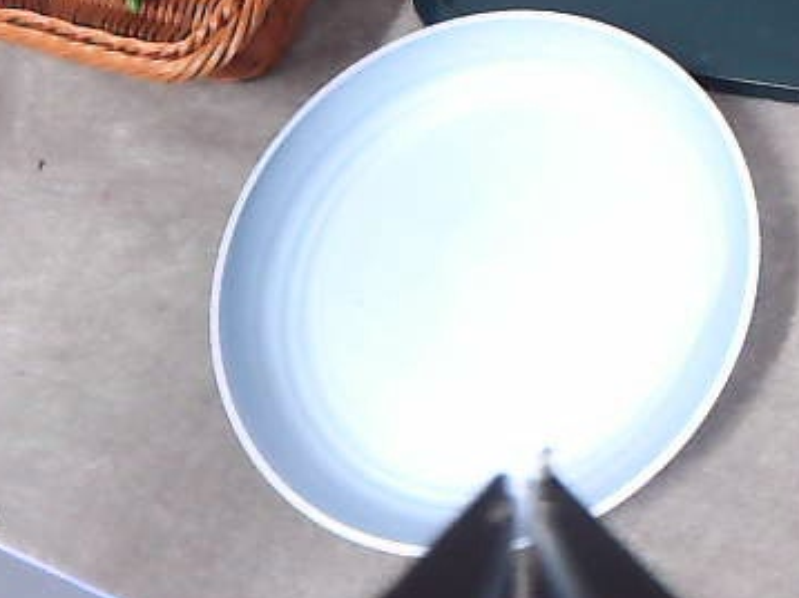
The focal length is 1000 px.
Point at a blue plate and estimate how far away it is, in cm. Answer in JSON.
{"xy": [349, 244], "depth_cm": 38.9}
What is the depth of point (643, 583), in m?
0.098
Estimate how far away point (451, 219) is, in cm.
37.8
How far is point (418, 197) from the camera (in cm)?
38.6
